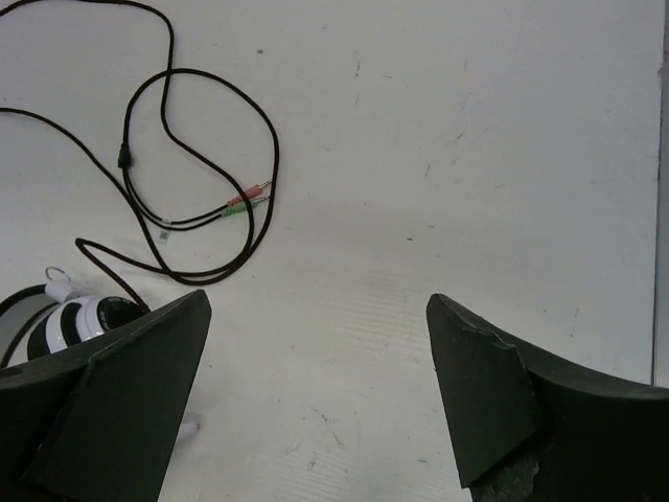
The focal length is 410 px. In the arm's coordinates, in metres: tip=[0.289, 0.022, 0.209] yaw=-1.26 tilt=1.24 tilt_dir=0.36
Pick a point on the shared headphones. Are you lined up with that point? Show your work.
Shared headphones: pixel (52, 316)
Spot straight below the gripper: (362, 359)
Gap right in the image ~ -0.211 m
Gap up in the image ~ 0.022 m
Image right, in the arm's axes = (cos(yaw), sin(yaw)) = (cos(-1.26), sin(-1.26)) = (0.306, -0.952)
Image up, in the arm's axes = (-sin(yaw), cos(yaw)) = (0.952, 0.306)
Move = gap right * image right + gap up * image up = -0.211 * (0.306, -0.952) + 0.022 * (0.952, 0.306) = (-0.044, 0.208) m
Goal = tip + move = (0.289, 0.022) + (-0.044, 0.208) = (0.245, 0.230) m
Distance to move = sqrt((-0.044)**2 + 0.208**2) = 0.213 m
Lined up (within 0.02 m)? 0.213 >= 0.02, so no
